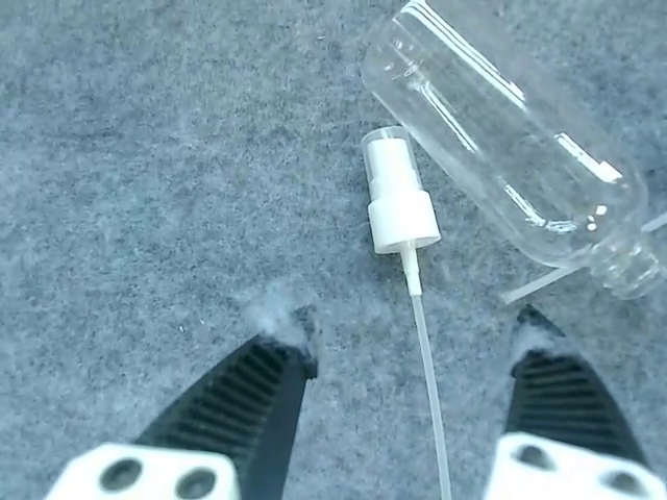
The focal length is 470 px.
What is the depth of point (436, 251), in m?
0.17
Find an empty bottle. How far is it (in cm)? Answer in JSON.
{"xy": [500, 157], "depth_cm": 17.4}
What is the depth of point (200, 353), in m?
0.18
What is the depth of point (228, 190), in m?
0.19
